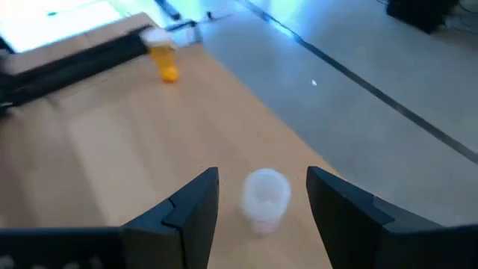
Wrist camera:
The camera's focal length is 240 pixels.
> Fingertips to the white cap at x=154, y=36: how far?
The fingertips are 21.5 cm from the white cap at x=154, y=36.
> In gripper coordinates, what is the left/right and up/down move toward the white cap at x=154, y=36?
To line the gripper up with the white cap at x=154, y=36 in its own frame, it should move 10.5 cm to the left and 6.3 cm up.
